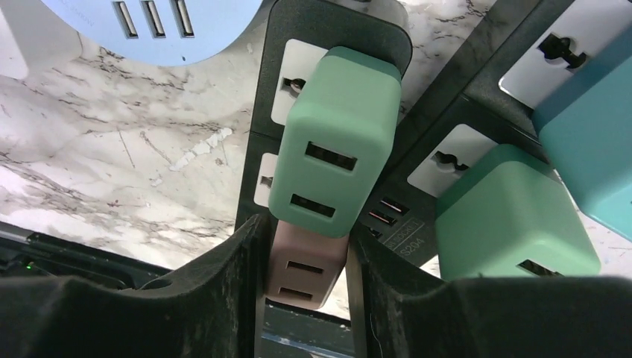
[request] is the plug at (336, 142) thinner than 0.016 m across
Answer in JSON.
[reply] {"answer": false}
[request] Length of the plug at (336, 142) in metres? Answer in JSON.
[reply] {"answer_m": 0.058}
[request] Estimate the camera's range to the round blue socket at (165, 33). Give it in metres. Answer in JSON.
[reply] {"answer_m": 0.118}
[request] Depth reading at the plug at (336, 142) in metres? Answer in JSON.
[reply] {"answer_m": 0.081}
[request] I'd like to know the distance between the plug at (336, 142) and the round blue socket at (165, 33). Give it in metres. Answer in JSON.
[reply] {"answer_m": 0.084}
